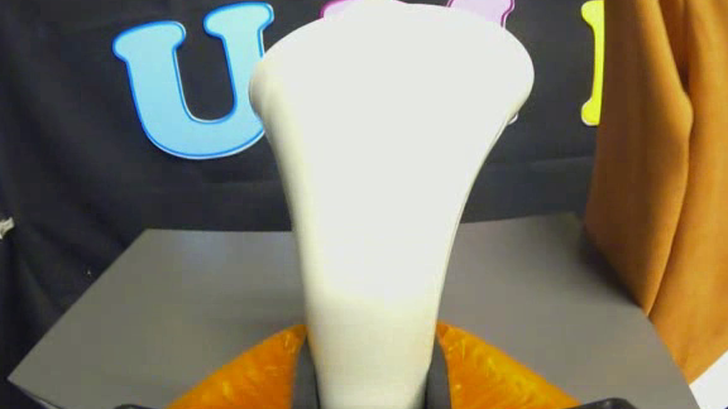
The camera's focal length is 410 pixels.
Query: Is the camera closer to the point at (x=224, y=385) than to the point at (x=209, y=97)?
Result: yes
Query: ok so the point at (x=559, y=30) and the point at (x=630, y=191), which one is further away from the camera in this shot
Result: the point at (x=559, y=30)
Query: The point at (x=637, y=130) or the point at (x=128, y=351): which one is nearer the camera?
Result: the point at (x=637, y=130)
Query: From where this photo was taken, how far away is the point at (x=647, y=385)? Roughly is fine.
Result: 8in
Query: How distant is the point at (x=559, y=30) from the point at (x=224, y=385)? Roughly is fine.
Result: 33in
Query: What's the spatial distance between the point at (x=637, y=130) and the point at (x=647, y=385)? Roughly is fine.
Result: 8in
